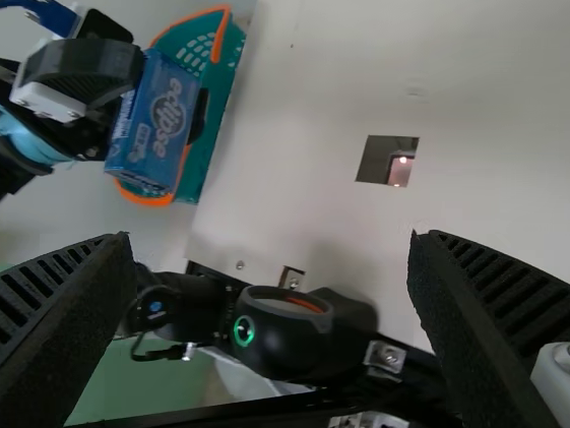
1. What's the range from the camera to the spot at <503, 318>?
It's about 7.6 cm away.
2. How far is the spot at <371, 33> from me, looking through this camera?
The depth is 53.4 cm.
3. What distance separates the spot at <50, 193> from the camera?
About 82.4 cm.
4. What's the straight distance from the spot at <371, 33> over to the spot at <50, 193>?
The distance is about 69.1 cm.
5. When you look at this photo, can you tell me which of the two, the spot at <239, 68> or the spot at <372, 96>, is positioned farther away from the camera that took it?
The spot at <239, 68>, by depth.
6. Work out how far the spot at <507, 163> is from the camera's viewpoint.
37.9 cm or so.
